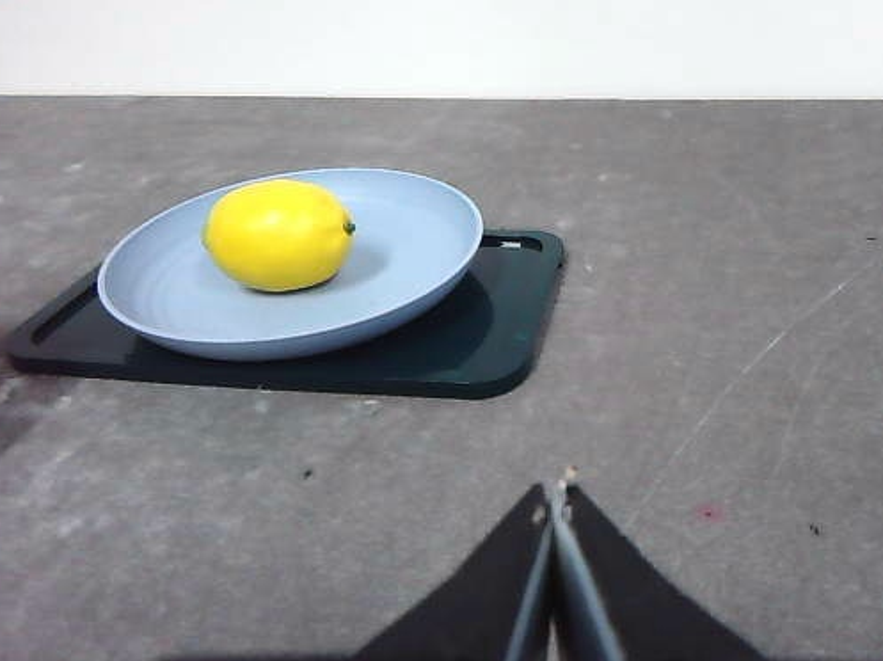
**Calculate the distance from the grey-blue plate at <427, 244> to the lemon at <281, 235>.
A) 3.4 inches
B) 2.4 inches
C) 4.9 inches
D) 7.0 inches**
A

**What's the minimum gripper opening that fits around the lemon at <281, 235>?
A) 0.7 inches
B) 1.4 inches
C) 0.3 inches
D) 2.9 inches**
D

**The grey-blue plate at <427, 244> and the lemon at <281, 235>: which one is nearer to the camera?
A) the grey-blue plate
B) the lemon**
B

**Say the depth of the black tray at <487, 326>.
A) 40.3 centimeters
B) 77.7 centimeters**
A

